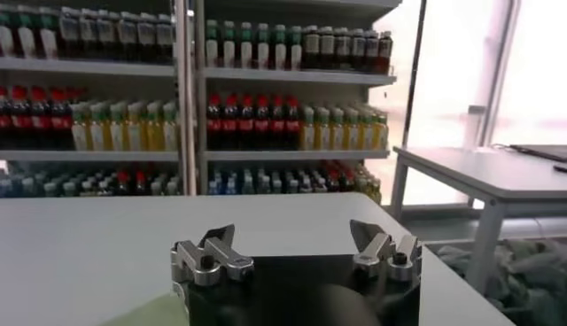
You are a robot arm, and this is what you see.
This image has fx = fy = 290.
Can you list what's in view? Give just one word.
Bottles

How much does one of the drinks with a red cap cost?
I can't tell from the photo.

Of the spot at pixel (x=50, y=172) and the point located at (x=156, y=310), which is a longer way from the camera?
the spot at pixel (x=50, y=172)

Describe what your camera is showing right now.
My gripper is over a pale tabletop, facing metal shelves stocked with rows of bottled drinks, with another table by a bright window on the right.

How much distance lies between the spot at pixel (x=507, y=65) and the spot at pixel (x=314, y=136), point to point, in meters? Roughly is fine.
1.7 m

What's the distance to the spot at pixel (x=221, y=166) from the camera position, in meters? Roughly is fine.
1.5 m

